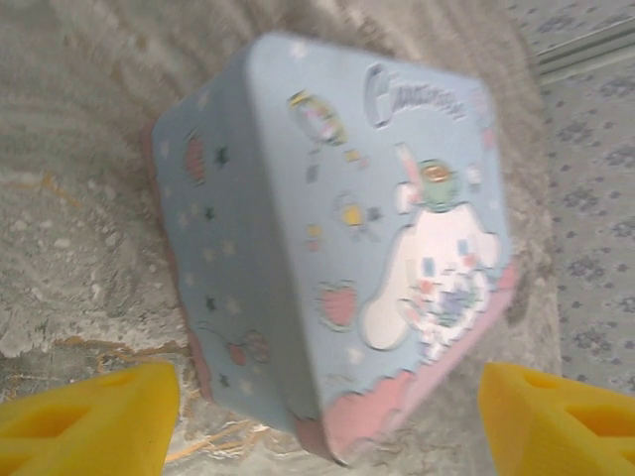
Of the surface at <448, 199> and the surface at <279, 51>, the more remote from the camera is the surface at <448, 199>.
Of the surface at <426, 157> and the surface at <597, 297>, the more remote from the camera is the surface at <597, 297>.
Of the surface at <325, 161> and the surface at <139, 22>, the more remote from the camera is the surface at <139, 22>.
